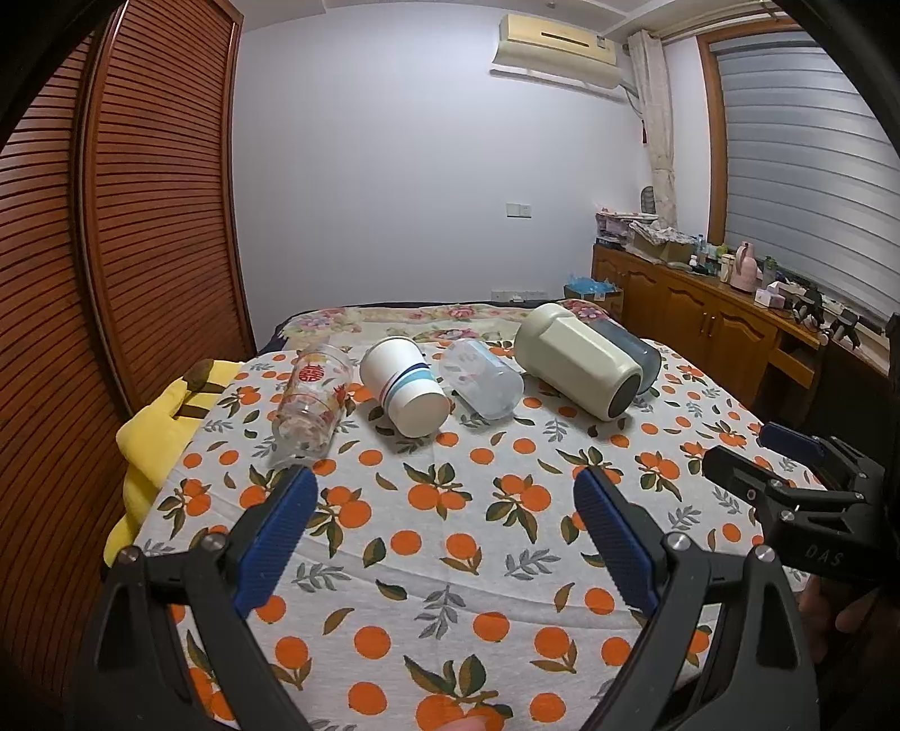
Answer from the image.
Query: If the yellow plush toy and the paper cup swapped places, on which side of the paper cup would the yellow plush toy then be in the image, right or left?
Result: right
Query: Scanning the picture left to right like English text, which would you reach first, the paper cup or the yellow plush toy?
Result: the yellow plush toy
